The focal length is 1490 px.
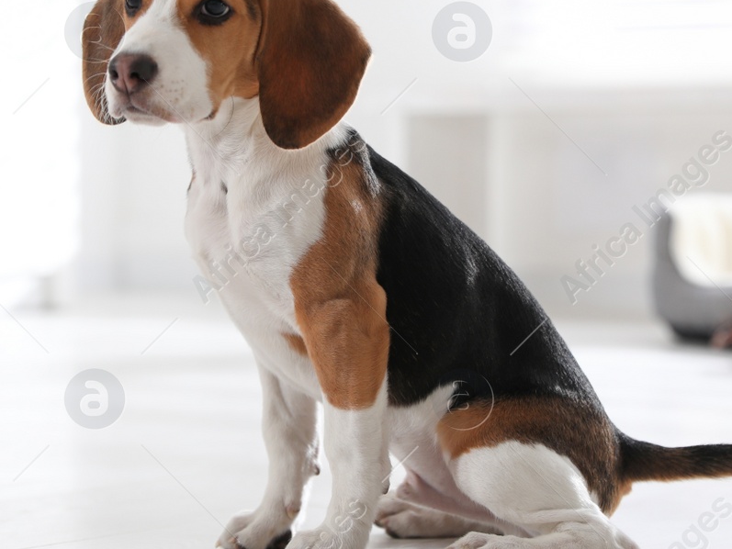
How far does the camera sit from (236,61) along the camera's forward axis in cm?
170

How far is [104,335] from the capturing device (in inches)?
192

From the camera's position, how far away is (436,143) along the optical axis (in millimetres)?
6042

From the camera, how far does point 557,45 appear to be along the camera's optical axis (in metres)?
6.25

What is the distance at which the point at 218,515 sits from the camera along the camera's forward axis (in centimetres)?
218

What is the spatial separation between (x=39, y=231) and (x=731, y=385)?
3.09 meters

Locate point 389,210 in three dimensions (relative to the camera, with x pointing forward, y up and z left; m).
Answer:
(1.81, 0.08, -0.03)

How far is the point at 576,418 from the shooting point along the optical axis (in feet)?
5.89

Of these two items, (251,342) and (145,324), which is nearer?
(251,342)

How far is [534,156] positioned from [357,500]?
464cm

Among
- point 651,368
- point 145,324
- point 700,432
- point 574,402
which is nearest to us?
point 574,402

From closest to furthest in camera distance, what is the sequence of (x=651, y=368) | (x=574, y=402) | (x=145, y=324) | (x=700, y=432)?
1. (x=574, y=402)
2. (x=700, y=432)
3. (x=651, y=368)
4. (x=145, y=324)

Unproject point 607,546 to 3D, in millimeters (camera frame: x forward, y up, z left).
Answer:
(1736, -311, -275)

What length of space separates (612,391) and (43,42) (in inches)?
125

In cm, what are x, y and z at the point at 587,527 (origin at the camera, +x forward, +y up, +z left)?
(173, -29, -25)

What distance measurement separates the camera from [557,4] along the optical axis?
6225 millimetres

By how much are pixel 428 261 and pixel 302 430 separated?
0.28 m

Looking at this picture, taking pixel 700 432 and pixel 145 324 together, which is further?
pixel 145 324

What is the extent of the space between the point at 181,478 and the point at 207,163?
2.83 feet

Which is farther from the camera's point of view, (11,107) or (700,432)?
(11,107)

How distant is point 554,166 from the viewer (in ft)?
20.4

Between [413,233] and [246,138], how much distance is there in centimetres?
23

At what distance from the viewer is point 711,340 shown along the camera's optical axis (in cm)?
491
